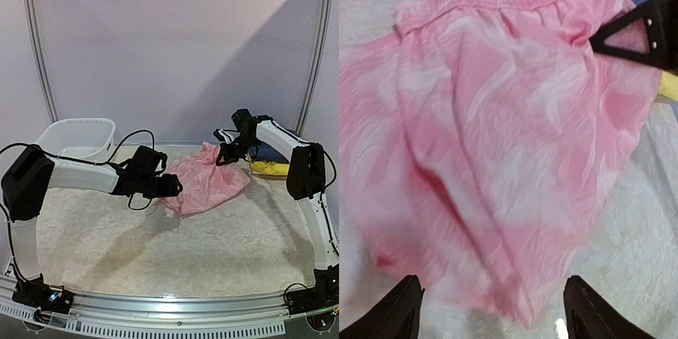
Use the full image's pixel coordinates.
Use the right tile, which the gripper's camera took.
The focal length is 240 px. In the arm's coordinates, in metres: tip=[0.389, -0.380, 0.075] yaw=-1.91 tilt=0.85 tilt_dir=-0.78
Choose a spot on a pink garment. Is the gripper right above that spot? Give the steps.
Pink garment: pixel (501, 162)
Going straight down, the gripper lands at: (456, 275)
Offset right in the image ≈ 0.025 m
Offset up in the image ≈ 0.073 m
Image right, in the arm's axes = (cos(yaw), sin(yaw)) = (cos(-1.91), sin(-1.91)) = (-0.333, -0.943)
Image up, in the arm's axes = (-sin(yaw), cos(yaw)) = (0.943, -0.333)
Move = offset right * image right + offset up * image up = 0.025 * (-0.333, -0.943) + 0.073 * (0.943, -0.333) = (0.061, -0.048) m
Goal = tip + move = (0.389, -0.380) + (0.061, -0.048) = (0.450, -0.428) m
Distance to move = sqrt(0.061^2 + (-0.048)^2) = 0.078 m
Lined up (within 0.02 m)? 0.078 >= 0.02, so no
